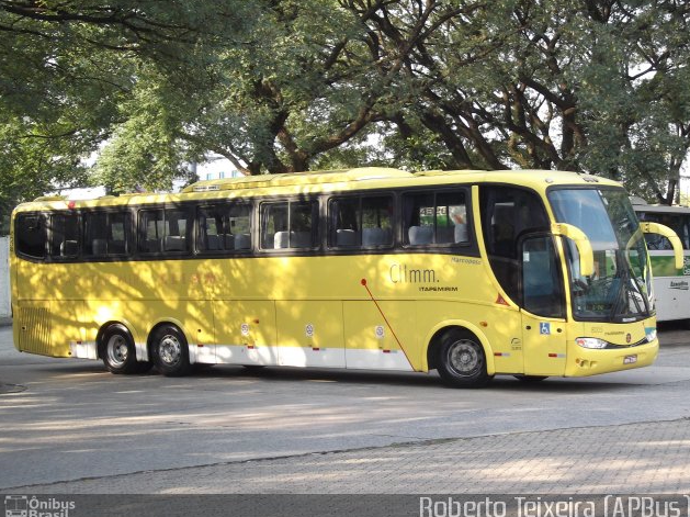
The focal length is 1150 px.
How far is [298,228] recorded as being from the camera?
1947 centimetres

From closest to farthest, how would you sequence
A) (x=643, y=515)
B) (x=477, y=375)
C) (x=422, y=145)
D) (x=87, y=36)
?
(x=643, y=515), (x=477, y=375), (x=87, y=36), (x=422, y=145)

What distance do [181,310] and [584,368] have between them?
309 inches

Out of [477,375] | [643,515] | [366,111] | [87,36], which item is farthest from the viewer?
[366,111]

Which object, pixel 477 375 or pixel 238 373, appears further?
pixel 238 373

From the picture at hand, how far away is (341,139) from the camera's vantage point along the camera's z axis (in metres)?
31.4

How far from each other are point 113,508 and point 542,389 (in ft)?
33.2

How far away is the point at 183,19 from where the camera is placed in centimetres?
1747

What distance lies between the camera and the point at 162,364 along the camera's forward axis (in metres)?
21.1

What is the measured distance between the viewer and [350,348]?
18781 mm

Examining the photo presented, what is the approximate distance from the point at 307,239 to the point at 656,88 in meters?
15.1

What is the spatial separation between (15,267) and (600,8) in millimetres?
17087

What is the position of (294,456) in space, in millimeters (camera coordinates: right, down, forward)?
(-473, 1852, 10751)

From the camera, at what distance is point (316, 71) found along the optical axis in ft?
92.2

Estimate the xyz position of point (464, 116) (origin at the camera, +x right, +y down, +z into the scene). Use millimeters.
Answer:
(3531, -4179, 33839)

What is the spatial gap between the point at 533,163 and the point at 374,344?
18.0m

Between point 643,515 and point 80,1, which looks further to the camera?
point 80,1

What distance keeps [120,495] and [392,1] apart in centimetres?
2172

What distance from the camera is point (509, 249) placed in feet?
56.1

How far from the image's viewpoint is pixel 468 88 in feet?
99.2

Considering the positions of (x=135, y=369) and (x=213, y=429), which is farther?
(x=135, y=369)

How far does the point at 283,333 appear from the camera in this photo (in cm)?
1964

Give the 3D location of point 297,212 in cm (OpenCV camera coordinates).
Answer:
(-80, -78, 1949)
